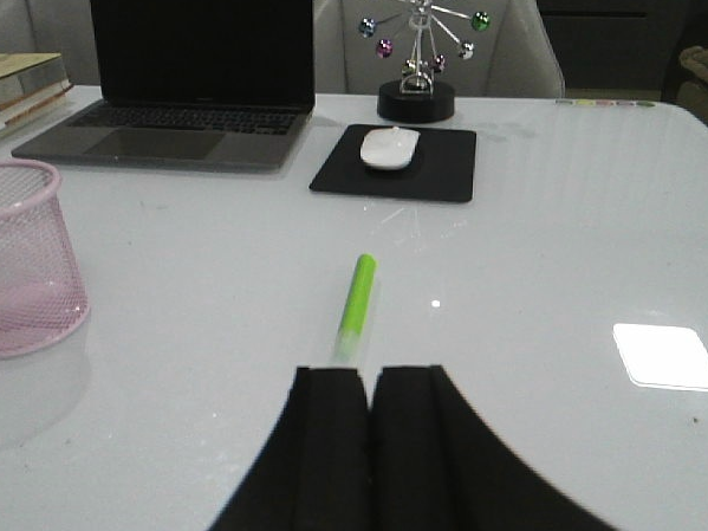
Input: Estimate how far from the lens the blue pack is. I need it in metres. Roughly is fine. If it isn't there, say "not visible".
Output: not visible
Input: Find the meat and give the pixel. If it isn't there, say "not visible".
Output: not visible
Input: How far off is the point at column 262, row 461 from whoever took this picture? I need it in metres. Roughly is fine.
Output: About 0.09 m
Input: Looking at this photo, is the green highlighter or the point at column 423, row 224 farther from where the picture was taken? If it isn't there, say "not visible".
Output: The point at column 423, row 224
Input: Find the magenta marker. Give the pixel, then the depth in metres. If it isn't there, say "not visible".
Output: not visible
